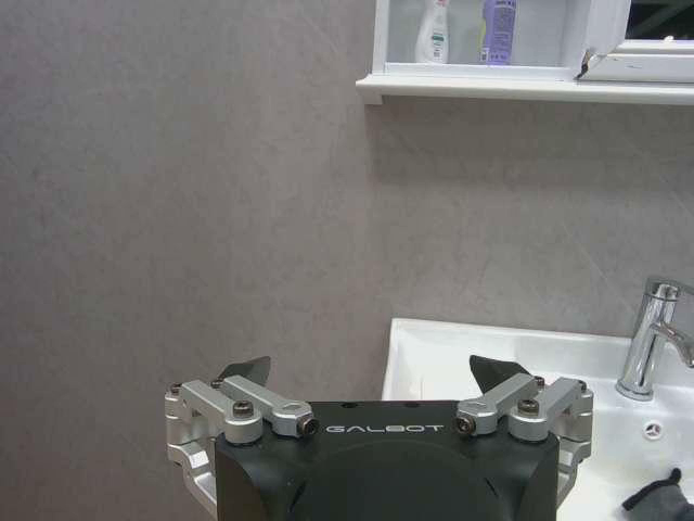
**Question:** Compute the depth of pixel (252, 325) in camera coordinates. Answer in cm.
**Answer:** 81.2 centimeters, roughly.

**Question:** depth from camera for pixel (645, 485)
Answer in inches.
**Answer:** Close to 24.2 inches.

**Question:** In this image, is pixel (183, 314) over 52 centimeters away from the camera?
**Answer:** yep

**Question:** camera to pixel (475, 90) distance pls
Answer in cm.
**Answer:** Pixel (475, 90) sits about 56.7 centimeters away.

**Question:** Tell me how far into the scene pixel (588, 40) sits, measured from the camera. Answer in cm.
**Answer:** 54.6 centimeters from the camera.

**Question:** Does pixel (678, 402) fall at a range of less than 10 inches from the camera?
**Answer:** nope

